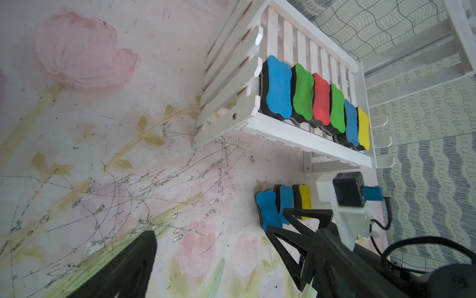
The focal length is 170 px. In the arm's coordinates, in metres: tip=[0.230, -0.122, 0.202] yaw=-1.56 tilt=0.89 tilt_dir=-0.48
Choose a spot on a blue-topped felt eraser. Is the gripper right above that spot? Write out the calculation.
Blue-topped felt eraser: at (276, 73)
Where the gripper would land: (172, 214)
Offset right in the image ≈ 0.073 m
Offset up in the image ≈ 0.152 m
Image right, in the arm's axes = (cos(yaw), sin(yaw)) = (cos(-1.56), sin(-1.56)) = (0.011, -1.000)
Image up, in the arm's axes = (-sin(yaw), cos(yaw)) = (1.000, 0.011)
Move = offset right * image right + offset up * image up = 0.073 * (0.011, -1.000) + 0.152 * (1.000, 0.011) = (0.153, -0.071) m
Goal = tip + move = (0.230, -0.122) + (0.153, -0.071) = (0.383, -0.193) m
Length of the move = sqrt(0.153^2 + (-0.071)^2) = 0.169 m
Lined up (within 0.02 m)? 0.169 >= 0.02, so no
